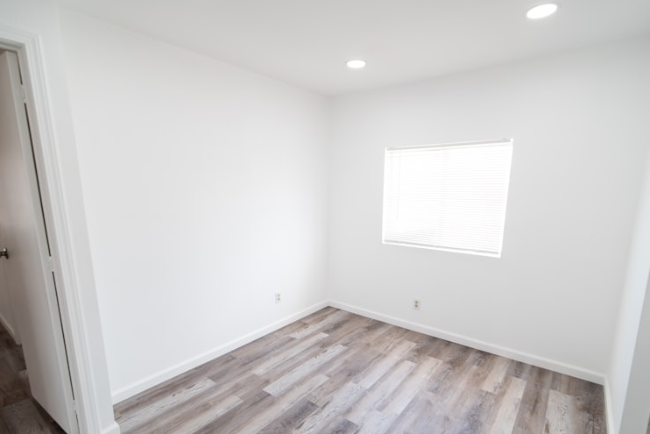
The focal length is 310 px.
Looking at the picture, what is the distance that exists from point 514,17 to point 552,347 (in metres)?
2.54

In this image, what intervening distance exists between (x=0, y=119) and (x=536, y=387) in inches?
161

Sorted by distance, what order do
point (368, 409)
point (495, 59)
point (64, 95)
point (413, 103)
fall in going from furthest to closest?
point (413, 103) > point (495, 59) > point (368, 409) > point (64, 95)

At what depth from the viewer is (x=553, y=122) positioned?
2.55 meters

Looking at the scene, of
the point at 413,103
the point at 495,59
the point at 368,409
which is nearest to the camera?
the point at 368,409

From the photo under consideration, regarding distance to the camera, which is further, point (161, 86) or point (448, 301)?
point (448, 301)

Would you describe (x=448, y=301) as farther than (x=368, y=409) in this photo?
Yes

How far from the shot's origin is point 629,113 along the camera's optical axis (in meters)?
2.26

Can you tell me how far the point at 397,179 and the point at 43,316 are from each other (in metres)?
3.17

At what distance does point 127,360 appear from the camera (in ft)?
7.27

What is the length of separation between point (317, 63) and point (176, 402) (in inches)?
116

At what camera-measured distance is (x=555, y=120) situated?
2.54m

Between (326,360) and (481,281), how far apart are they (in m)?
1.67

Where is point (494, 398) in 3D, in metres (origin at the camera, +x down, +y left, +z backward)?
(1.40, -1.30, -2.21)

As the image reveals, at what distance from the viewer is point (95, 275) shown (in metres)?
1.97

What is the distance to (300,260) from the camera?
3683 mm

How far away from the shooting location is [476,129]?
9.51 feet

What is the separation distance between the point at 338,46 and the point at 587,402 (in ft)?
10.6

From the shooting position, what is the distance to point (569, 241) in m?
2.48

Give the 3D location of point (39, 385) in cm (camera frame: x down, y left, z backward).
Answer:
(115, 193, -200)

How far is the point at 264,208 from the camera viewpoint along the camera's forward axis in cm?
320

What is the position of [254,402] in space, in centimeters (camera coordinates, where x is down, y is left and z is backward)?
(138, 52, -215)

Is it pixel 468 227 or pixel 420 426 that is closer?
pixel 420 426
